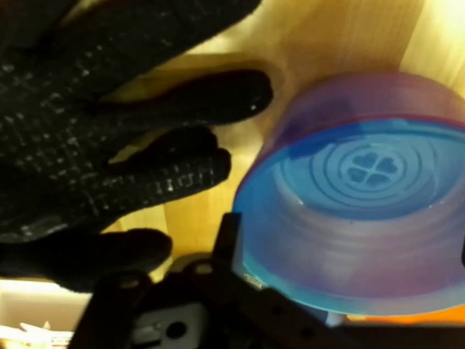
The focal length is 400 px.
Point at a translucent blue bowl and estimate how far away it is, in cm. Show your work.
Position in the image: (385, 162)
Edges: (386, 74), (397, 314)
Size in the image = sqrt((397 - 386)^2 + (314 - 74)^2) = 240 px
Physical size ≈ 11.1 cm
Distance from the camera = focal length * physical size / size in the image = 400 * 11.1 / 240 = 18.5 cm
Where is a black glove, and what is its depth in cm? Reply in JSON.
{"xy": [30, 191], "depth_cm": 15.4}
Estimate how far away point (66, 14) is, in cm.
13.5
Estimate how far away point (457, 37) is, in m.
0.163
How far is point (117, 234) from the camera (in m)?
0.168
